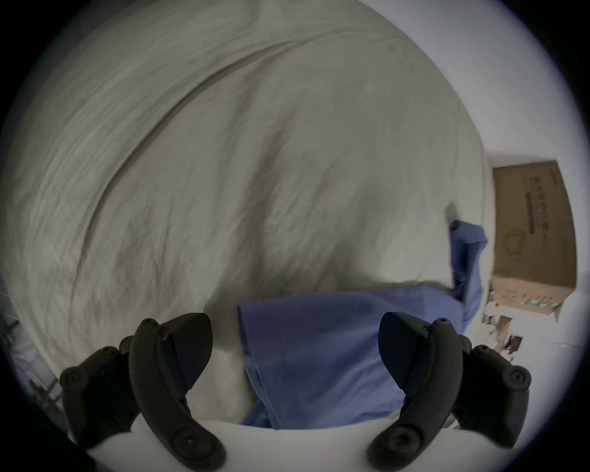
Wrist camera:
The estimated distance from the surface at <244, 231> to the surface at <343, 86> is 0.121 meters.
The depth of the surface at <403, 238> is 0.105 meters.
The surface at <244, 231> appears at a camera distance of 0.078 meters.
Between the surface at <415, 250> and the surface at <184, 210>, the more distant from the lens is the surface at <415, 250>.
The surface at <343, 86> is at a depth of 0.092 meters.
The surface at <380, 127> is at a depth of 0.100 meters.
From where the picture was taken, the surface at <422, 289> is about 0.131 meters away.
